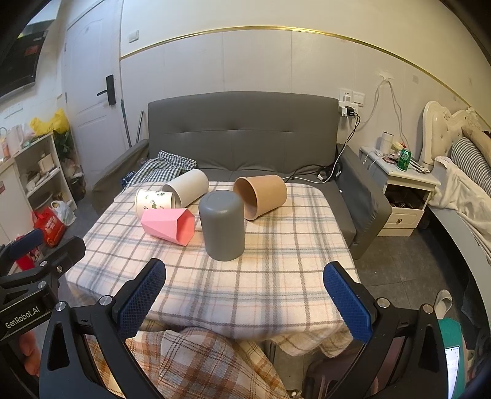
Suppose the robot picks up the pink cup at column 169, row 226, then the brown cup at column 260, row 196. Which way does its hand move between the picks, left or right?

right

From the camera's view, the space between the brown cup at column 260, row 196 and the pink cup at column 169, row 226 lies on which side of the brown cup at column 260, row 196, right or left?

left

